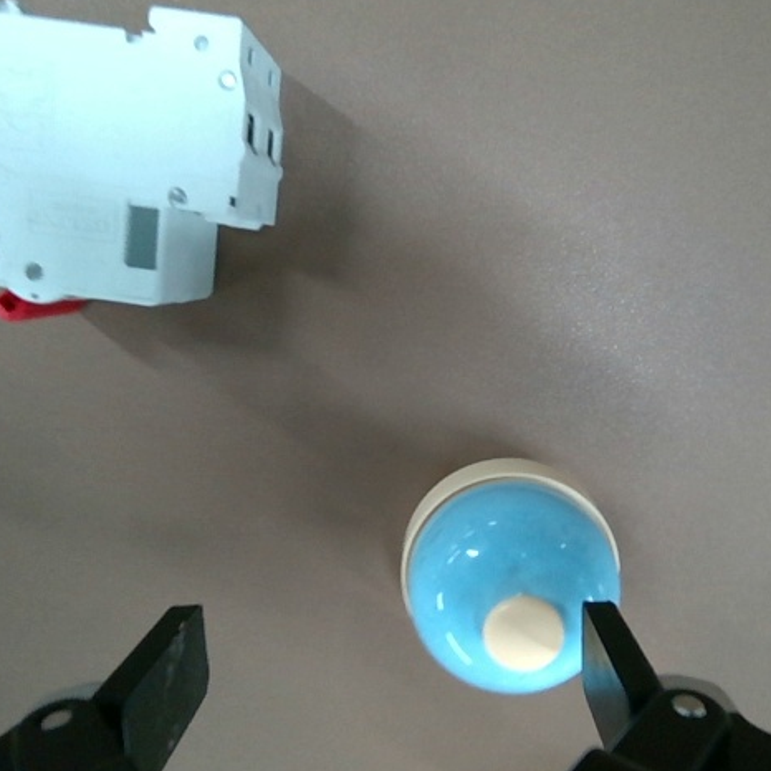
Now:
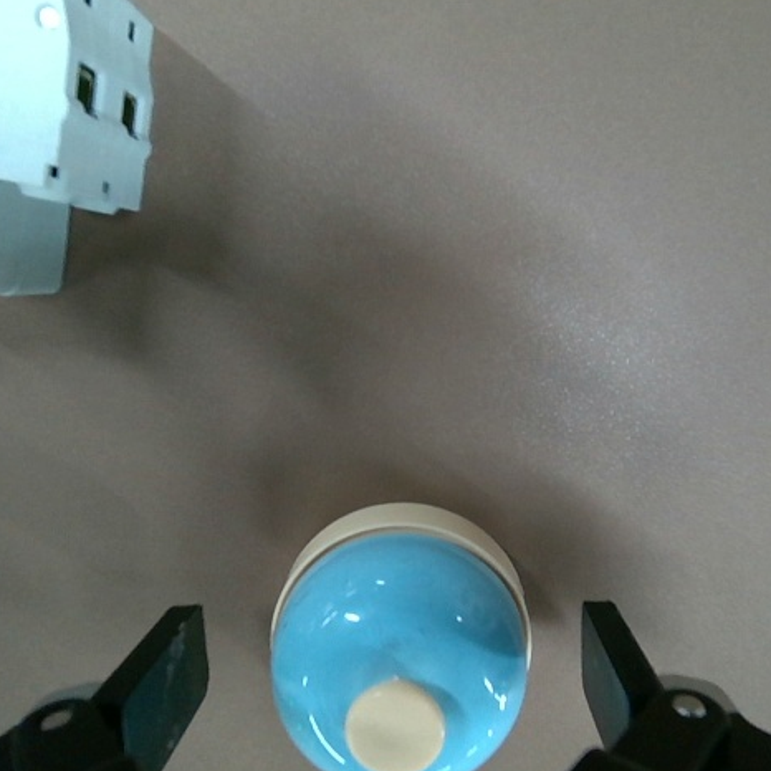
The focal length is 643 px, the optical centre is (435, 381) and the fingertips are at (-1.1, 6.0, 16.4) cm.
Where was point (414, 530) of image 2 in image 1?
[517, 479]
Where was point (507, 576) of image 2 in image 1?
[594, 510]
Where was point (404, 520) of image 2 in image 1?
[507, 471]
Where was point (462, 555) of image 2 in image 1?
[557, 496]
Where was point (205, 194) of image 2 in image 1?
[328, 207]
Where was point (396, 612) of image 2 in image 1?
[510, 545]
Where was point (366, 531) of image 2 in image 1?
[477, 482]
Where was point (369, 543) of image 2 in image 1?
[480, 492]
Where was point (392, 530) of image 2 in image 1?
[499, 480]
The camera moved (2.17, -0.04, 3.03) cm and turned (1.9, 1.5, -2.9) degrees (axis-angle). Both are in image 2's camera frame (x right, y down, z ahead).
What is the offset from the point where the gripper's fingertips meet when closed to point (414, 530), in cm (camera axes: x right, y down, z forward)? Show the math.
In image 1: (517, 479)
Lens distortion: small
Without the rotation = (517, 479) rotated by (-1.9, -1.5, 2.9) degrees = (495, 504)
Shift in x = 495 - 414 = 81 px
Pixels from centre = 495 - 435 = 60 px
Depth = (focal length * move right - pixels from centre * move ahead) / shift = (643 * 2.17 - 60 * 3.03) / 81 = (1395.31 - 181.8) / 81 = 1213.51 / 81 = 15.0 cm
Right of the camera = (x - centre x) * depth / focal length = (414 - 435) * 15.0 / 643 = -0.5 cm
Down from the camera = (y - centre y) * depth / focal length = (530 - 381) * 15.0 / 643 = 3.5 cm
From the fingertips = (right, down, depth) - fingertips = (-0.5, 3.5, 15.0) - (-1.1, 6.0, 16.4) = (0.6, -2.5, -1.4) cm
Between the fingers? no
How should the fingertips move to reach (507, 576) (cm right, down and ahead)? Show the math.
In image 1: (594, 510)
Lens distortion: small
Without the rotation = (594, 510) rotated by (-1.9, -1.5, 2.9) degrees = (570, 539)
Shift in x = 570 - 507 = 63 px
Pixels from centre = 570 - 435 = 135 px
Depth = (focal length * move right - pixels from centre * move ahead) / shift = (643 * 2.17 - 135 * 3.03) / 63 = (1395.31 - 409.05) / 63 = 986.26 / 63 = 15.7 cm
Right of the camera = (x - centre x) * depth / focal length = (507 - 435) * 15.7 / 643 = 1.8 cm
Down from the camera = (y - centre y) * depth / focal length = (576 - 381) * 15.7 / 643 = 4.8 cm
From the fingertips = (right, down, depth) - fingertips = (1.8, 4.8, 15.7) - (-1.1, 6.0, 16.4) = (2.9, -1.2, -0.7) cm
Between the fingers? maybe
